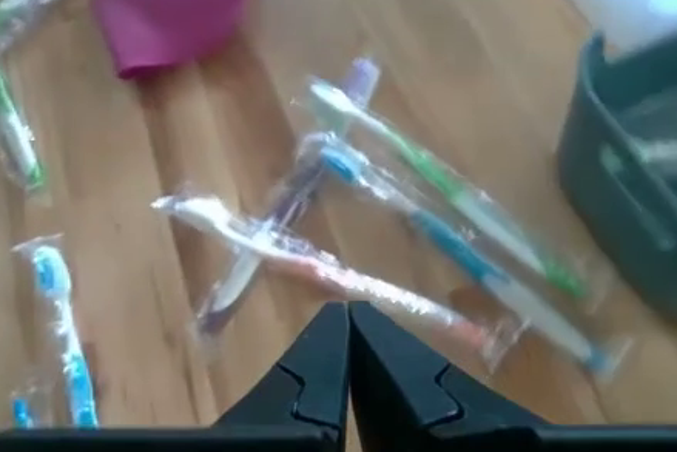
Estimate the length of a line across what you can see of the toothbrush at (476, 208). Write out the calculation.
True span ≈ 18.4 cm
Endpoints: (310, 89), (585, 286)
Apparent span = √((585 − 310)² + (286 − 89)²) = 338 px
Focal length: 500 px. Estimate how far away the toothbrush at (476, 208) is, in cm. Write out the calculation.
Depth = focal length × true span ÷ apparent span = 500 × 18.4 ÷ 338 = 27.2 cm
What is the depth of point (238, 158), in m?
0.309
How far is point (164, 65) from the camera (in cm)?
34.2
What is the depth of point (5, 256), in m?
0.302
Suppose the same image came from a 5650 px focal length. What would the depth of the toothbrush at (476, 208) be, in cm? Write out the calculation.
Depth = focal length × true span ÷ apparent span = 5650 × 18.4 ÷ 338 = 307.6 cm
